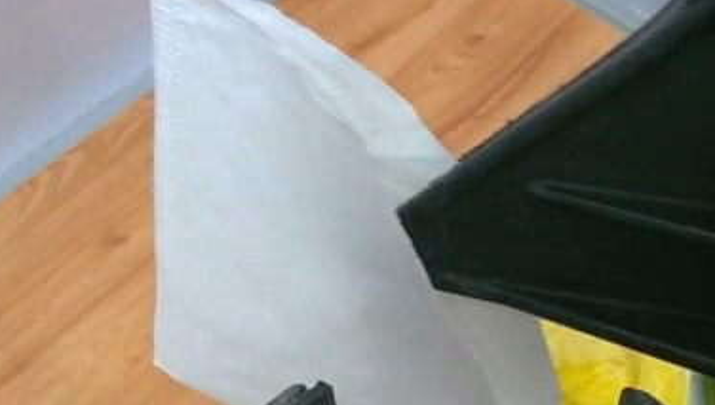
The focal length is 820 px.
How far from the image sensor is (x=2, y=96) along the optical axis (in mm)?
622

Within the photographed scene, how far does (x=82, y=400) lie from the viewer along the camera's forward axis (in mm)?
535

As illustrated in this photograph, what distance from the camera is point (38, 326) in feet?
1.864

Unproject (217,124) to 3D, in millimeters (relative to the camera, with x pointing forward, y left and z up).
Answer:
(171, 27, 15)

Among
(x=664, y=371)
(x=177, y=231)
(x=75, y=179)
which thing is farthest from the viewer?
(x=75, y=179)

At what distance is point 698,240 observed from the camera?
0.437 feet

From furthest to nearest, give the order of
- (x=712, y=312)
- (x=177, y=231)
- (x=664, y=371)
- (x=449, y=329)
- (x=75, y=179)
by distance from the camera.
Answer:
(x=75, y=179)
(x=664, y=371)
(x=177, y=231)
(x=449, y=329)
(x=712, y=312)

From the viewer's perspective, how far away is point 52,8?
0.612 m

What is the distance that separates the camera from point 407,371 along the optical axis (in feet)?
0.564

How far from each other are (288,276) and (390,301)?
2.3cm

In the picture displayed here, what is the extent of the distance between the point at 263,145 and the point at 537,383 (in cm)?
7.2

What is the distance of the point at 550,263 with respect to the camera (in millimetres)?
150

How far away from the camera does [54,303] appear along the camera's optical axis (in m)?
0.577

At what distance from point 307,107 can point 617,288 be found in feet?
0.218

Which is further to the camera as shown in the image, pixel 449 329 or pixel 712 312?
pixel 449 329

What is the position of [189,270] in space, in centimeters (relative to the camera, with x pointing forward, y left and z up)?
(19.0, 3.7, -1.6)

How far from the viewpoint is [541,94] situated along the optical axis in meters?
0.640

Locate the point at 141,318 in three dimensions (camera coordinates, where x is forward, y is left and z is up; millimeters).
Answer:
(564, 141, -78)

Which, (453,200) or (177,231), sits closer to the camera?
(453,200)

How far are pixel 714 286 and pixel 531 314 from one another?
34mm

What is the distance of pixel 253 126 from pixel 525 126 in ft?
0.176

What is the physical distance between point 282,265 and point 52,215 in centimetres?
48.3
